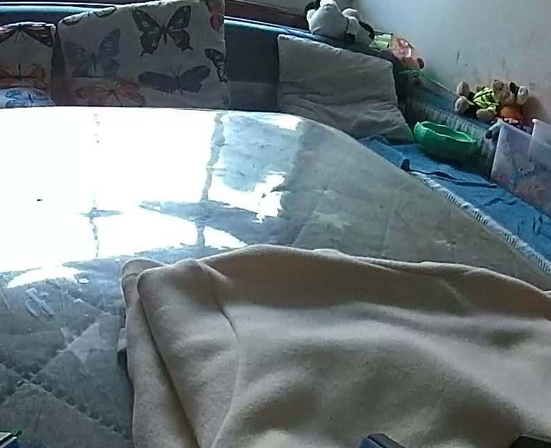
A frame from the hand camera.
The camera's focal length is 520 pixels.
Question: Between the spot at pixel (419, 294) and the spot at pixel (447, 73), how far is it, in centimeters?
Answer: 247.3 cm

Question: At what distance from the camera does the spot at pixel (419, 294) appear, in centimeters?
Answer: 25.2 cm

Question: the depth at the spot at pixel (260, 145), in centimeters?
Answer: 49.8 cm

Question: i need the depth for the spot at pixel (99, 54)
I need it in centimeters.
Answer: 164.9 cm

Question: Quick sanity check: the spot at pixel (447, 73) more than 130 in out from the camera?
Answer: no

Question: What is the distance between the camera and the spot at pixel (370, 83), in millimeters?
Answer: 2218 mm

